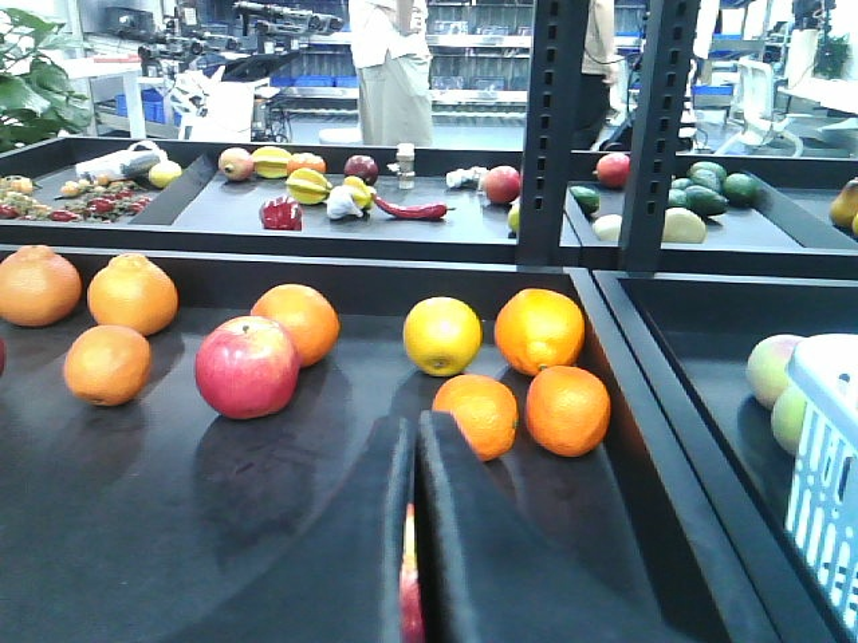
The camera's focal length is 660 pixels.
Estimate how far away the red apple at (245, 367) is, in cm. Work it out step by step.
True size ≈ 9.3 cm
Opposite edges: (195, 367), (299, 367)
Apparent size = 299 - 195 = 104 px
Depth = focal length · true size / apparent size = 660 · 9.3 / 104 = 59.0 cm
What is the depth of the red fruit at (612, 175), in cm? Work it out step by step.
True size ≈ 7.7 cm
Opposite edges: (612, 153), (612, 188)
Apparent size = 188 - 153 = 35 px
Depth = focal length · true size / apparent size = 660 · 7.7 / 35 = 145.2 cm
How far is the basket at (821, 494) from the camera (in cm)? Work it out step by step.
True size ≈ 16.0 cm
Opposite edges: (821, 335), (821, 586)
Apparent size = 586 - 335 = 251 px
Depth = focal length · true size / apparent size = 660 · 16.0 / 251 = 42.1 cm
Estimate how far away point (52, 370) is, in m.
0.712
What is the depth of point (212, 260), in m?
0.849
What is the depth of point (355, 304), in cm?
86.0
